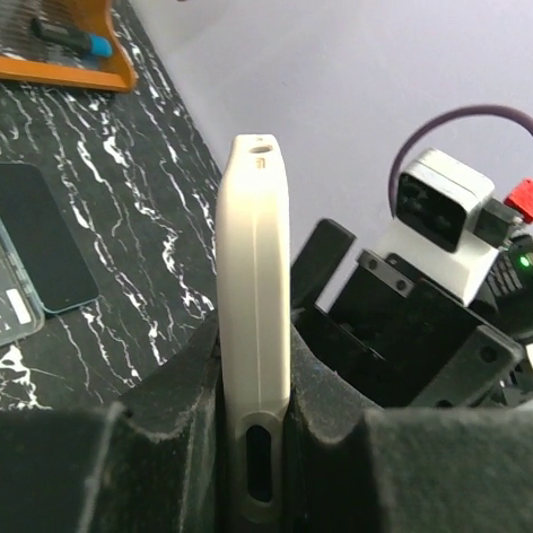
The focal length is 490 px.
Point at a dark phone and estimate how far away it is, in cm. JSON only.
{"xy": [16, 188], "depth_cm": 43.9}
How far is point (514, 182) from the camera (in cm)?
67.9
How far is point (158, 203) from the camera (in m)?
0.624
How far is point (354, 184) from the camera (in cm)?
77.0
